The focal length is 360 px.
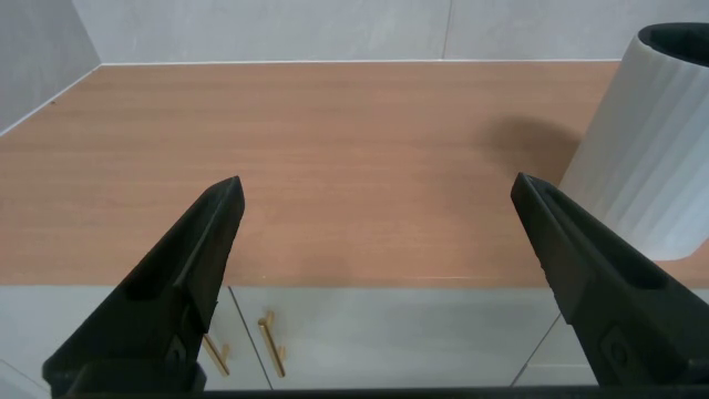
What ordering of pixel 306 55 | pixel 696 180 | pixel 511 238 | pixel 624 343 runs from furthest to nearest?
pixel 306 55 > pixel 511 238 > pixel 696 180 > pixel 624 343

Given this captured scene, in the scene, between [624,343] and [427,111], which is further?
[427,111]

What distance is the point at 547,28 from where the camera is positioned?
0.768 metres

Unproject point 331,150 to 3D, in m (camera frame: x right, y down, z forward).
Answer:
(-0.035, -0.081, 0.538)

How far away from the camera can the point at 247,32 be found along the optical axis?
2.502ft

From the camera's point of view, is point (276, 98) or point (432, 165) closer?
point (432, 165)

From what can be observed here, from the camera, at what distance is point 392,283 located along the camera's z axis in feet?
1.218

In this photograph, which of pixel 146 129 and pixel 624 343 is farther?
pixel 146 129

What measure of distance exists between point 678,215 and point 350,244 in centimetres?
32.5

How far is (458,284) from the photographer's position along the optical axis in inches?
14.67

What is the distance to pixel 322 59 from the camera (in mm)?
806

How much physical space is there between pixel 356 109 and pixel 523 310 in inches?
16.25

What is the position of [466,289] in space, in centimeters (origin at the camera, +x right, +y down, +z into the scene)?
(11.7, 8.9, 37.6)

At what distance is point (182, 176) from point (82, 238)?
0.446ft

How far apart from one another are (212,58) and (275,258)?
61.1 cm

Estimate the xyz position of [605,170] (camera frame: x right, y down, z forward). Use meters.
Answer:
(0.261, -0.036, 0.372)

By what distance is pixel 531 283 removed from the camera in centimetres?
37.0

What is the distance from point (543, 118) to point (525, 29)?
0.906 ft

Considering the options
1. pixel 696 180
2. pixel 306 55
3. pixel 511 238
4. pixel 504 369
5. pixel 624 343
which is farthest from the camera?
pixel 306 55

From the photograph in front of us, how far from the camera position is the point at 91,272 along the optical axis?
366mm

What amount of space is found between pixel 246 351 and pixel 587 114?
2.242 ft

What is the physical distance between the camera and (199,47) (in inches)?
30.73

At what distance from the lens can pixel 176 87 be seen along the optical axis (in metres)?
0.709
